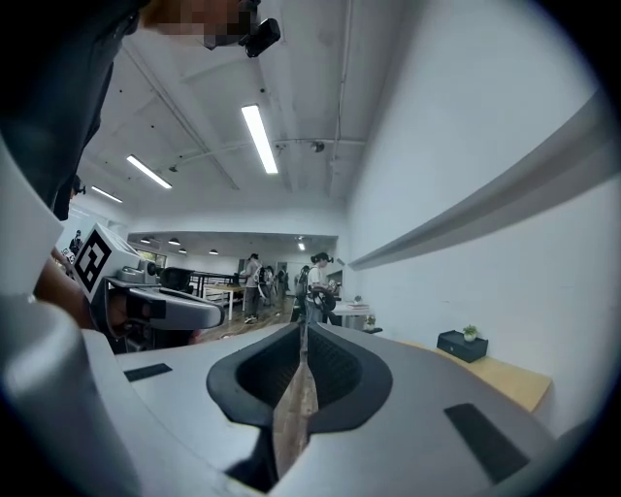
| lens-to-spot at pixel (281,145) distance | 207 centimetres |
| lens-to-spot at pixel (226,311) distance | 362 centimetres |
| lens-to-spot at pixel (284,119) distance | 161 centimetres |
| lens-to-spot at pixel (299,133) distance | 183 centimetres |
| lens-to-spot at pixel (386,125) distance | 112 centimetres |
